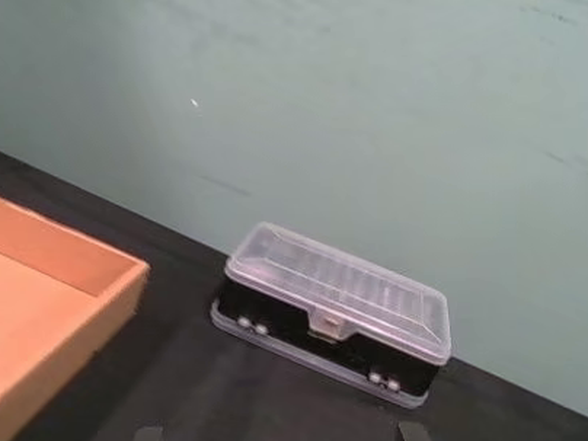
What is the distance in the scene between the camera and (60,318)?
0.34 m

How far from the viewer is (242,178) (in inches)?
29.97

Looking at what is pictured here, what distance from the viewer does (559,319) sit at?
707mm

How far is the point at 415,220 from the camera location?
71.7 centimetres

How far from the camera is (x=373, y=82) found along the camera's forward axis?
2.234ft

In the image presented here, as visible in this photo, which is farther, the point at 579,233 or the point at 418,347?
the point at 579,233

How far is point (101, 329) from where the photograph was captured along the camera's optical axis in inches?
12.57

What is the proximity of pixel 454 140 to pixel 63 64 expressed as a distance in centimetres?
52.8

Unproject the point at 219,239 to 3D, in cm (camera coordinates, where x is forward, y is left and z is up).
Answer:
(80.0, 10.6, -2.7)

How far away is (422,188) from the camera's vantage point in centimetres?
70.3

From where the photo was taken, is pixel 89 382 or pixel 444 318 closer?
pixel 89 382

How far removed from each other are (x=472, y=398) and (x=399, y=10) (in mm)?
425

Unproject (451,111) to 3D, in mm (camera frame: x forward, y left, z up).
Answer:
(668, -175, 122)

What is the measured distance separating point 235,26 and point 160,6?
103mm

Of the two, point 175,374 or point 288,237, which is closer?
point 175,374

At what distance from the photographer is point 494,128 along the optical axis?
2.170 ft

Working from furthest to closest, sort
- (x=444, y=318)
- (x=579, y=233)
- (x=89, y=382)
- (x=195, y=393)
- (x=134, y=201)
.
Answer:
(x=134, y=201) > (x=579, y=233) > (x=444, y=318) > (x=195, y=393) > (x=89, y=382)

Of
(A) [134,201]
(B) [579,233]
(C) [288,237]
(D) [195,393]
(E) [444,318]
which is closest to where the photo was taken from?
(D) [195,393]

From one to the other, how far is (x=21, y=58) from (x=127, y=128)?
19.2 centimetres

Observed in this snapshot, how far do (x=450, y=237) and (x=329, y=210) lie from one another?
0.492 feet

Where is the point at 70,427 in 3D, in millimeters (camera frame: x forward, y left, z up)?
(272, 111, -103)

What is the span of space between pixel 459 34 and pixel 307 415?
467 millimetres

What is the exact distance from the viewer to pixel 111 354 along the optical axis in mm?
331
